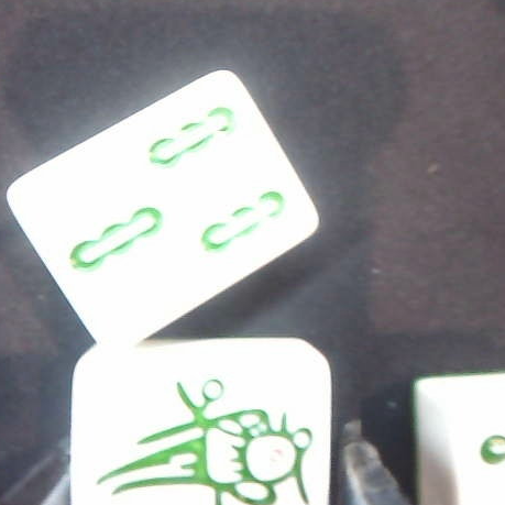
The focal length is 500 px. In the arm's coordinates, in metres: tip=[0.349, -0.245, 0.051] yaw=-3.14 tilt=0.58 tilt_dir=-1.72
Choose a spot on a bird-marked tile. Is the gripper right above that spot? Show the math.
Bird-marked tile: pixel (204, 436)
Where the gripper would land: (212, 450)
Offset right in the image ≈ -0.002 m
Offset up in the image ≈ 0.005 m
Image right, in the arm's axes = (cos(yaw), sin(yaw)) = (cos(-3.14), sin(-3.14)) = (-1.000, -0.002)
Image up, in the arm's axes = (-sin(yaw), cos(yaw)) = (0.002, -1.000)
Move = offset right × image right + offset up × image up = -0.002 × (-1.000, -0.002) + 0.005 × (0.002, -1.000) = (0.002, -0.005) m
New position = tip + move = (0.349, -0.245) + (0.002, -0.005) = (0.351, -0.250) m
Distance to move = √(0.002² + (-0.005)²) = 0.005 m
Lined up (within 0.02 m)? 0.005 < 0.02, so yes
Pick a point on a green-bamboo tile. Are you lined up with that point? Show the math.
Green-bamboo tile: pixel (164, 206)
Where the gripper would land: (212, 450)
Offset right in the image ≈ -0.010 m
Offset up in the image ≈ 0.044 m
Image right, in the arm's axes = (cos(yaw), sin(yaw)) = (cos(-3.14), sin(-3.14)) = (-1.000, -0.002)
Image up, in the arm's axes = (-sin(yaw), cos(yaw)) = (0.002, -1.000)
Move = offset right × image right + offset up × image up = -0.010 × (-1.000, -0.002) + 0.044 × (0.002, -1.000) = (0.010, -0.044) m
New position = tip + move = (0.349, -0.245) + (0.010, -0.044) = (0.359, -0.289) m
Distance to move = √(0.010² + (-0.044)²) = 0.045 m
Lined up (within 0.02 m)? 0.045 ≥ 0.02, so no
